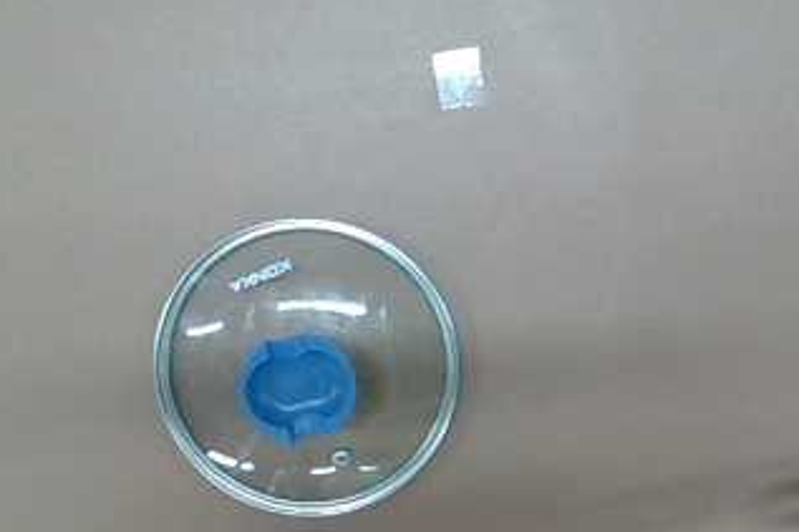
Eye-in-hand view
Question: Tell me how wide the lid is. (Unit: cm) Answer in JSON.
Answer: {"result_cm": 17.0}

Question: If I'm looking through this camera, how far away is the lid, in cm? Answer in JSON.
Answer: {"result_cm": 50.7}

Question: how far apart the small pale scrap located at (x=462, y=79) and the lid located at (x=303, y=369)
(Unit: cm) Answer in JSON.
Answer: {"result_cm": 17.8}

